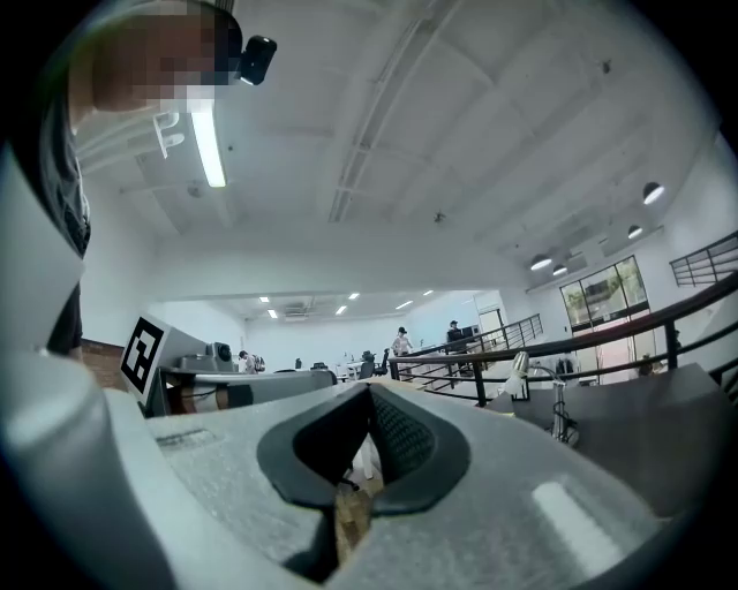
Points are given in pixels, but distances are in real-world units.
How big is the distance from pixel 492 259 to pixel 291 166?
5403mm

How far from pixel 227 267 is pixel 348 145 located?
7.304 feet

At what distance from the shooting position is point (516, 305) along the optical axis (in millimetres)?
4792

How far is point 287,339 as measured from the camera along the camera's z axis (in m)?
5.40

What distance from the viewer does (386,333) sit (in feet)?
20.52

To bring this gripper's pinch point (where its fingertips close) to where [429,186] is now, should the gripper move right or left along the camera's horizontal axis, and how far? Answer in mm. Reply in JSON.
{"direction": "right", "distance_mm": 1008}

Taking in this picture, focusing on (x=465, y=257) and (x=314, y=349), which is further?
(x=314, y=349)

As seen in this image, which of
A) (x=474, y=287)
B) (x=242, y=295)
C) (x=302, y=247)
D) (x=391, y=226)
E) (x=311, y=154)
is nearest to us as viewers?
(x=311, y=154)

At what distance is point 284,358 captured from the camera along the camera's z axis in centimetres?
522.8

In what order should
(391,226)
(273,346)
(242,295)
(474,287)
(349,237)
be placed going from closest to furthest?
(242,295) → (349,237) → (391,226) → (474,287) → (273,346)

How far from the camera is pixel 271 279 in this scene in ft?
7.25

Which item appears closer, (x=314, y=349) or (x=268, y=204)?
(x=268, y=204)

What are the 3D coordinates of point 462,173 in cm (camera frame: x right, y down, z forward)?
(154.6, -205.4, 239.7)

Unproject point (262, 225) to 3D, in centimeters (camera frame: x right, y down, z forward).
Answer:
(-170.0, -107.4, 233.5)

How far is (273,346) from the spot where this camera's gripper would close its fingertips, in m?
6.27

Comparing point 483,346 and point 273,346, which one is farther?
point 273,346

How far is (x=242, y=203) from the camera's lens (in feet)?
6.51

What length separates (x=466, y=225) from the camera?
12.312 feet

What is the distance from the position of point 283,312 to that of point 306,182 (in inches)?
173.82

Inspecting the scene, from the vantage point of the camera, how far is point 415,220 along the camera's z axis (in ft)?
11.45

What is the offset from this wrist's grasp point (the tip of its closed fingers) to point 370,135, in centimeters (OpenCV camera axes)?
(-0.5, -181.3, 141.7)

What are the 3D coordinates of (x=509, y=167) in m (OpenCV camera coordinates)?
(2.441, -2.256, 2.186)

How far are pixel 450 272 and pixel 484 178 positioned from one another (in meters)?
2.01

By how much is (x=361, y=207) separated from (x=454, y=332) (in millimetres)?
3712

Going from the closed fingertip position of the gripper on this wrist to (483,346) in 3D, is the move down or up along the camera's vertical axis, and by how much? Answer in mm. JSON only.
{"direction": "down", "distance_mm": 1127}

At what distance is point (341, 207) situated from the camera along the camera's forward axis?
249.9cm

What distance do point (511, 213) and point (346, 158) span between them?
4007 millimetres
